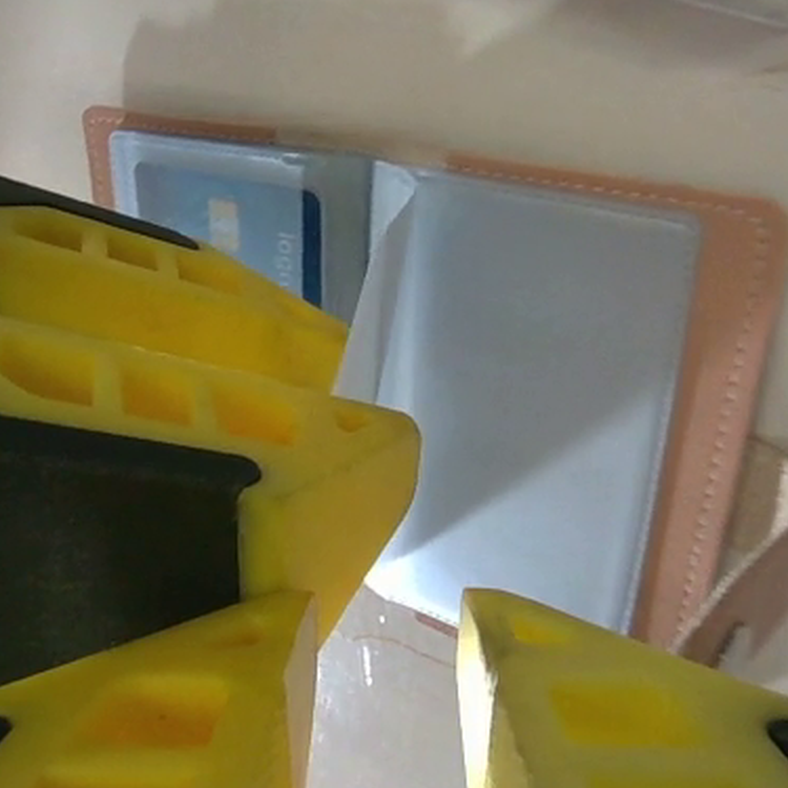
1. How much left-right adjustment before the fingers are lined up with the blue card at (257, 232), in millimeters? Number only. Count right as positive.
-27
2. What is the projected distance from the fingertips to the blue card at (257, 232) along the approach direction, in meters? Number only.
0.094
